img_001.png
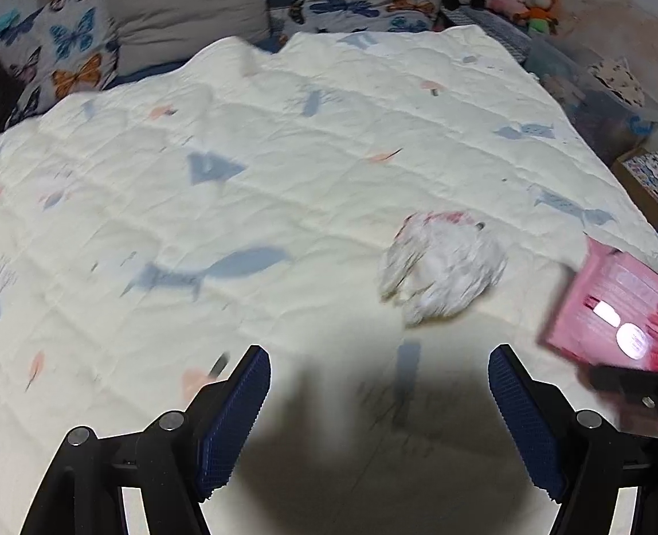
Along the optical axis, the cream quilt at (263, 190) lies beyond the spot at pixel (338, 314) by 0.048 meters.
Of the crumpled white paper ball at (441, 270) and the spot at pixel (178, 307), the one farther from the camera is the spot at pixel (178, 307).
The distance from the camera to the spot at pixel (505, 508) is 0.126 meters.
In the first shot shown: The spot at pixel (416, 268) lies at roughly 0.161 meters from the camera.
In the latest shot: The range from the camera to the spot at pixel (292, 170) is 0.245 meters.
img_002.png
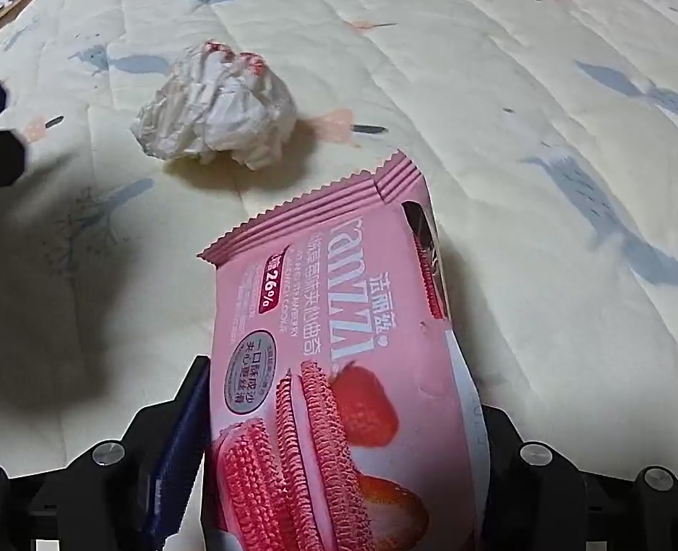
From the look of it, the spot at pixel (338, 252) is 0.103 meters from the camera.
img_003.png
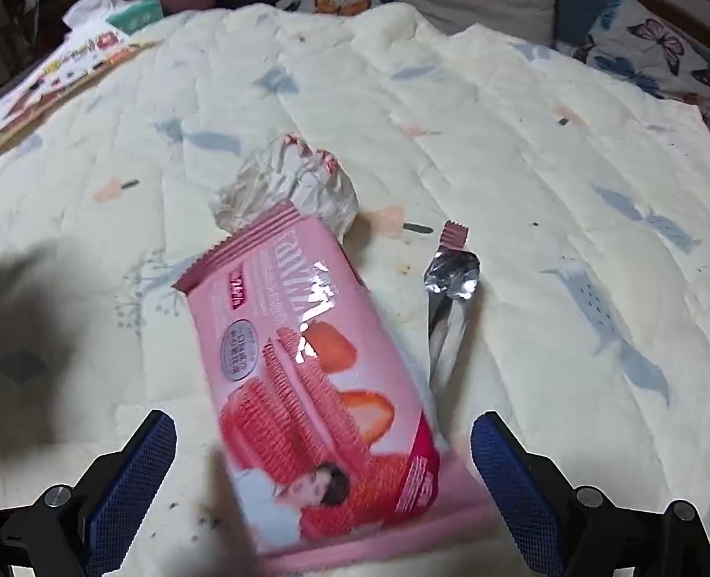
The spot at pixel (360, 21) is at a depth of 0.358 meters.
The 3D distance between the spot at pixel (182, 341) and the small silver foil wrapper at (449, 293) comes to 0.112 meters.
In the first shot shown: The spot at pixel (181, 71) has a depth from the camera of 0.333 meters.
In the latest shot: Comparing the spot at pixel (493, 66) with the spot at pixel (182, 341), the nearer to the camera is the spot at pixel (182, 341).
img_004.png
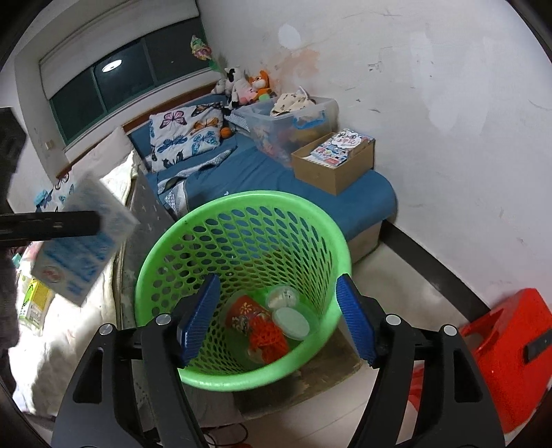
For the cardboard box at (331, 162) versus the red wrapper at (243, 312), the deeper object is the cardboard box.
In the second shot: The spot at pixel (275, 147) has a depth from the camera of 0.159 meters.
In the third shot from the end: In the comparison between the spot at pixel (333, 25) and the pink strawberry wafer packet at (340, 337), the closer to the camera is the pink strawberry wafer packet at (340, 337).
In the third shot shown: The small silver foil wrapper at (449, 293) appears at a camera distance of 0.148 meters.
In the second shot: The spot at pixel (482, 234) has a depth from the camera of 0.156 meters.
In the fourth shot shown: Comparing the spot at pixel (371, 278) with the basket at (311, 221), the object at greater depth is the spot at pixel (371, 278).
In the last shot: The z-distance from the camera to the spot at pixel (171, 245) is 0.293 meters.
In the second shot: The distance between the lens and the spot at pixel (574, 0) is 0.232 meters.
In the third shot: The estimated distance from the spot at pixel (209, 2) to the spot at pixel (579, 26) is 1.413 meters.
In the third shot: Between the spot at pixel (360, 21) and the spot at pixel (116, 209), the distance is 0.333 meters.
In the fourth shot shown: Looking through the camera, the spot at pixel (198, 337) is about 0.078 meters away.
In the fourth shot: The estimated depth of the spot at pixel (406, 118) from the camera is 0.530 meters.
